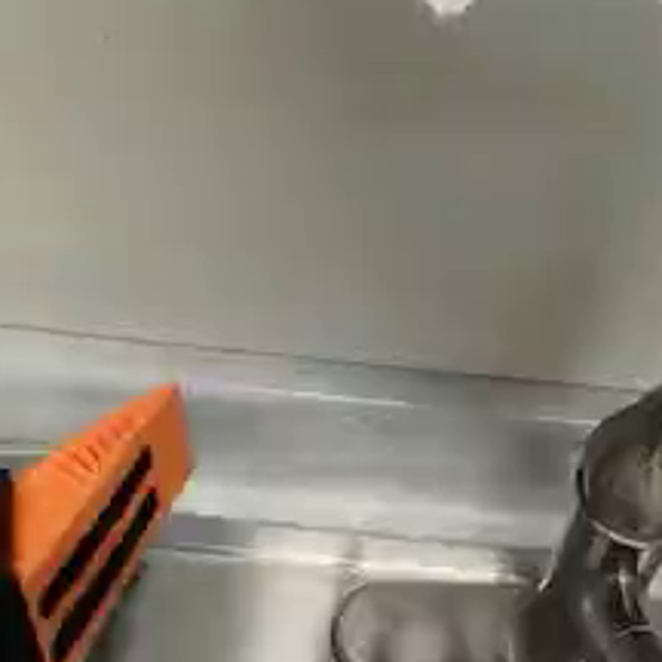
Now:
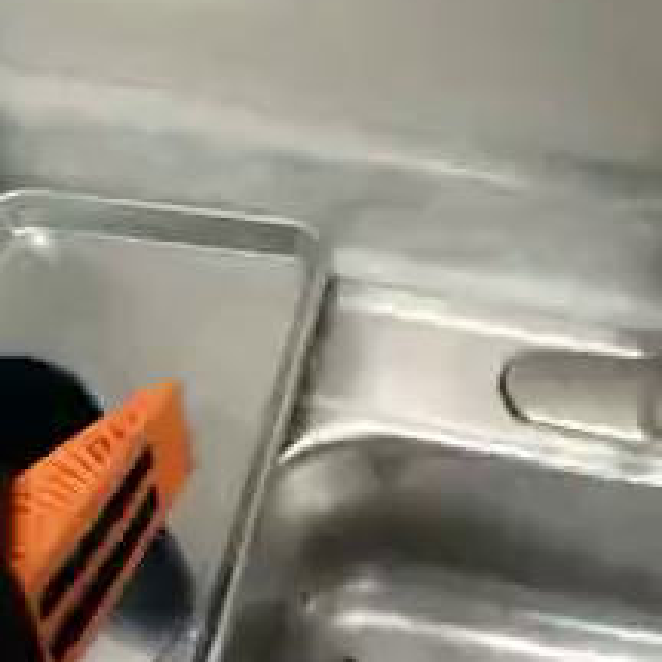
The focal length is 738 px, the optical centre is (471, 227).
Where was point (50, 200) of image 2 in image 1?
out of view
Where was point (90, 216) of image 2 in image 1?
out of view
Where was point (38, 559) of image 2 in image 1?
on the gripper
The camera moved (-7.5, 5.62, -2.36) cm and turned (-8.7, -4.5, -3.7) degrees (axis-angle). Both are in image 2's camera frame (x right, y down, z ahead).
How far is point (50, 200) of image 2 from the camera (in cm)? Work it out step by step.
Match in image 1: out of view, so can't triangulate
Depth ≈ 49.4 cm
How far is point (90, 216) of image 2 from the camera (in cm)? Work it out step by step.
Match in image 1: out of view, so can't triangulate
Depth ≈ 49.8 cm
